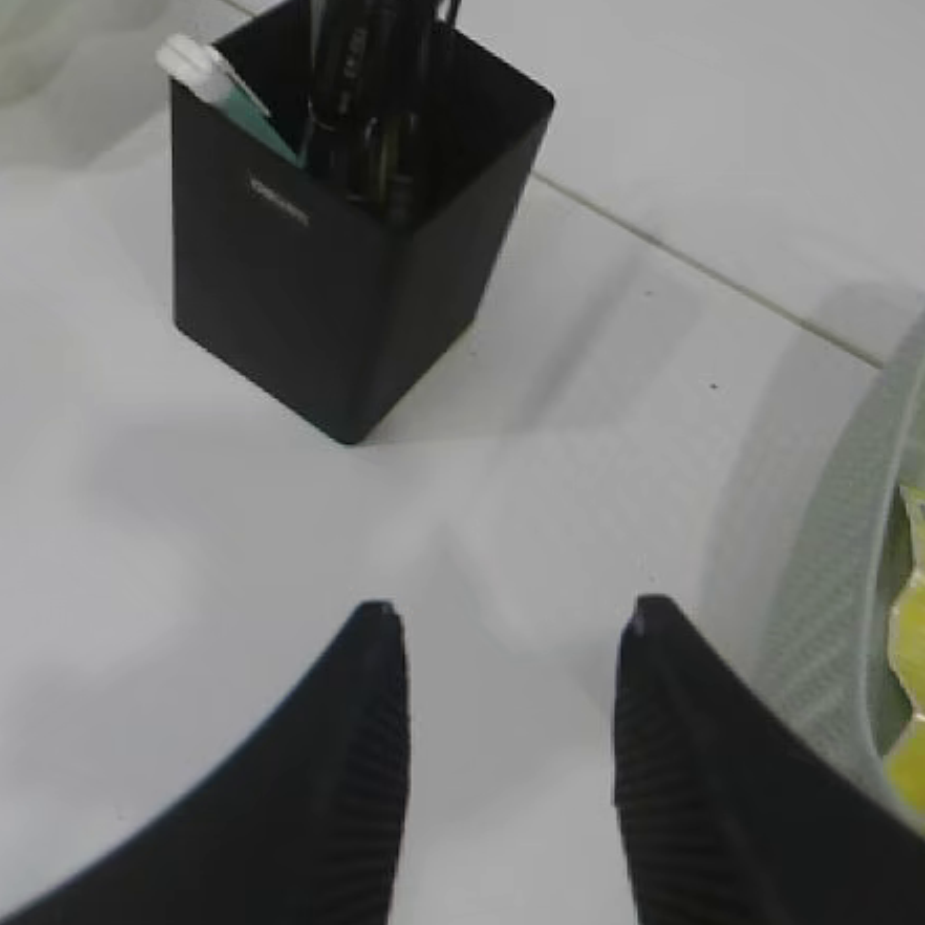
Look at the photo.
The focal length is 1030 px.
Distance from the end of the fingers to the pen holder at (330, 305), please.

17.0 cm

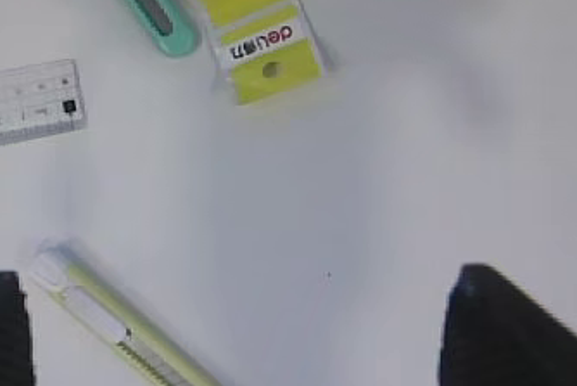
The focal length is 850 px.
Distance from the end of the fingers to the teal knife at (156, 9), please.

23.0 cm

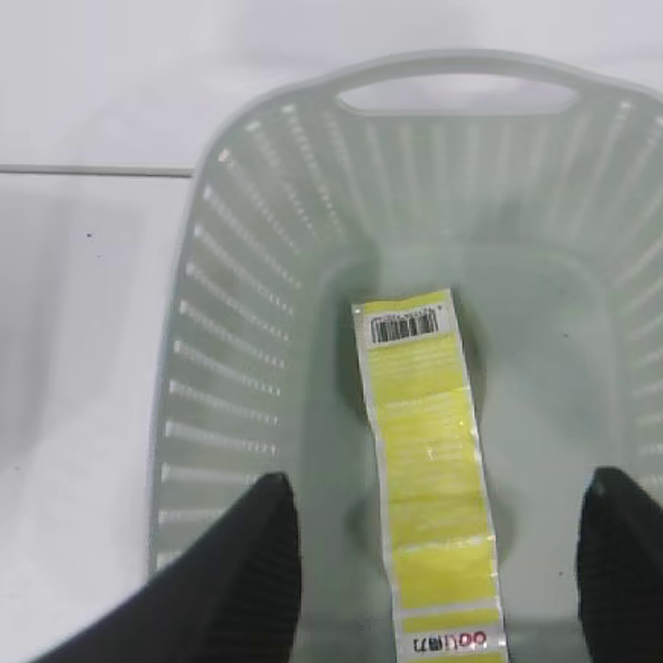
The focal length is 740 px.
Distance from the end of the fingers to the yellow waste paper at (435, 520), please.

14.4 cm

